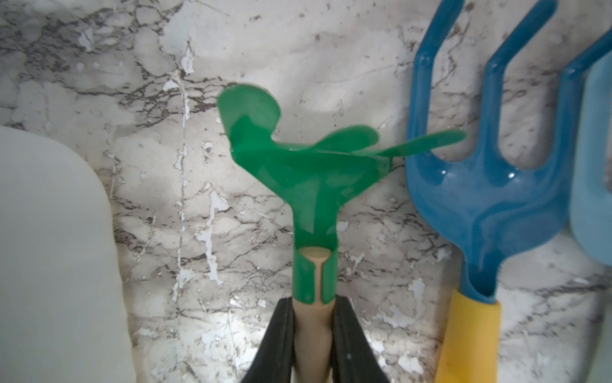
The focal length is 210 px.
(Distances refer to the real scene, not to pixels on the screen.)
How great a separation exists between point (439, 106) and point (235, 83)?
96mm

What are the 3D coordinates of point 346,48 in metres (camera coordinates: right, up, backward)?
(0.019, 0.061, -0.098)

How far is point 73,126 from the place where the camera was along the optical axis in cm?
10.9

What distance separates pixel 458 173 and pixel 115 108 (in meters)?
0.17

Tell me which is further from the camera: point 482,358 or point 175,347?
point 175,347

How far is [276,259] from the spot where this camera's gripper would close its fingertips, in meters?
0.03

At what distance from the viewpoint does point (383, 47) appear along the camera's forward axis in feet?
0.32

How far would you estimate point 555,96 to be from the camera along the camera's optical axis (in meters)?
0.10

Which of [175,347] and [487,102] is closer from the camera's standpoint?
[487,102]

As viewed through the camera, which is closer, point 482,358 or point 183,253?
point 482,358

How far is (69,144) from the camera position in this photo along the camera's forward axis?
111 mm

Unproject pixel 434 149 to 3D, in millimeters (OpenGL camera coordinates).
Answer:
(59, 18, -98)

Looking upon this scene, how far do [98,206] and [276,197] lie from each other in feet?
0.29

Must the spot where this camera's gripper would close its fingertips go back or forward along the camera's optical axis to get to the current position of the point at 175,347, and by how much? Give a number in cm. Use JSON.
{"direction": "forward", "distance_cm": 1.9}

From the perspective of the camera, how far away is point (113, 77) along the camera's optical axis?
0.349ft

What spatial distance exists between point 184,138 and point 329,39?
0.08 m

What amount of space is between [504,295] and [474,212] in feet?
0.14

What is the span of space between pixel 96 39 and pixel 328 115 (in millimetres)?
120

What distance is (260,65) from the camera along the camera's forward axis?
4.02 inches

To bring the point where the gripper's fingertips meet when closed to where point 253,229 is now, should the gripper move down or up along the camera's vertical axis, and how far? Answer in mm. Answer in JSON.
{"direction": "up", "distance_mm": 32}

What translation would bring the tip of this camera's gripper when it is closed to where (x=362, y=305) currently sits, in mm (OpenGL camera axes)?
(28, -3, -12)

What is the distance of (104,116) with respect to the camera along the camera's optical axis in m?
0.11

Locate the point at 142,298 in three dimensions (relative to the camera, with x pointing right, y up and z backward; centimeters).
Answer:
(-8.6, -5.3, -11.3)

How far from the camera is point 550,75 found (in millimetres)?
94

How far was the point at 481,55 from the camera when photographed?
95mm
